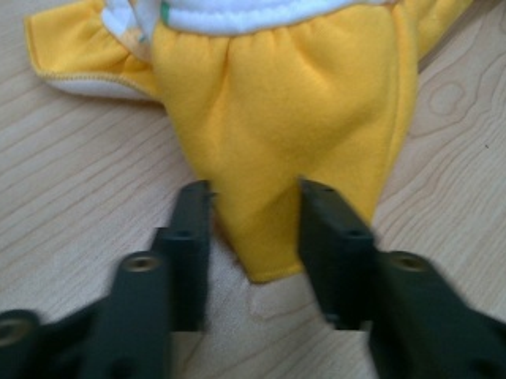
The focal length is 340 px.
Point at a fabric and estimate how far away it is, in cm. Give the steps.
Pixel: (285, 95)
Edge pixels: (248, 29), (248, 277)
Size in the image = 277 - 29 = 248 px
Physical size: about 7.0 cm
Distance = focal length * physical size / size in the image = 340 * 7.0 / 248 = 9.6 cm
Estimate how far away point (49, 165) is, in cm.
12.3
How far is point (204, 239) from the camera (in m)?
0.073
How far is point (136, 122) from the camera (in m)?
0.134
